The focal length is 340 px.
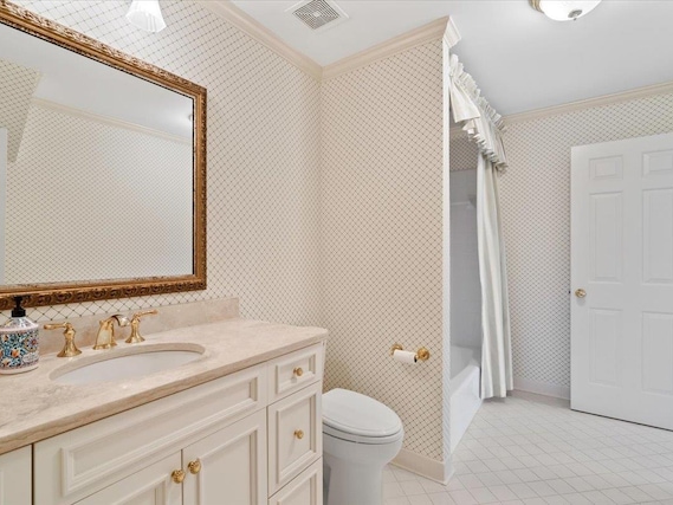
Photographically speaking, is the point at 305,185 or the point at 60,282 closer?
the point at 60,282

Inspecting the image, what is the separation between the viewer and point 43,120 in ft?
3.54

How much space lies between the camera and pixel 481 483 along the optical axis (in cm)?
186

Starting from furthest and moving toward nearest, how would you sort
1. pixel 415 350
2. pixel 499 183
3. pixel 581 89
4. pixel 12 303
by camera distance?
pixel 499 183 → pixel 581 89 → pixel 415 350 → pixel 12 303

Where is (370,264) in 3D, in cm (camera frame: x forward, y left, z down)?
(211, -21, 7)

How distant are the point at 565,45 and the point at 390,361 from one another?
214 centimetres

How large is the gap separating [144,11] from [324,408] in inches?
70.9

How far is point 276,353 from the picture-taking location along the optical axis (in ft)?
3.66

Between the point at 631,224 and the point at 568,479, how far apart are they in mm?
1800

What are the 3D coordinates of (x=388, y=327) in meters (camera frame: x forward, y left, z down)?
(2.03, -0.30, 0.44)

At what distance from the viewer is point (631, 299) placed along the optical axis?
2.57 m

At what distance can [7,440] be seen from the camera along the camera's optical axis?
55 cm

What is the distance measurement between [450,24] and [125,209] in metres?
1.81

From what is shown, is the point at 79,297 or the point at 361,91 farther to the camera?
the point at 361,91

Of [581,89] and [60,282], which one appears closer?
[60,282]

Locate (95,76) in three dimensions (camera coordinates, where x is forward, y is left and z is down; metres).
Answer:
(1.20, 0.88, -0.64)

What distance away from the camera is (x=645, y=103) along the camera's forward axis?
107 inches

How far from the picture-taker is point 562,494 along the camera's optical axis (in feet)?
5.87

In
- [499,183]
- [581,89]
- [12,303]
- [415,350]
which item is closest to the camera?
[12,303]

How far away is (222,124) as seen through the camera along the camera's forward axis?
1.64 metres

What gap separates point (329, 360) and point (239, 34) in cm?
195

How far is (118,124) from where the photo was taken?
128cm

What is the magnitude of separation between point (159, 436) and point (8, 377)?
1.41 ft
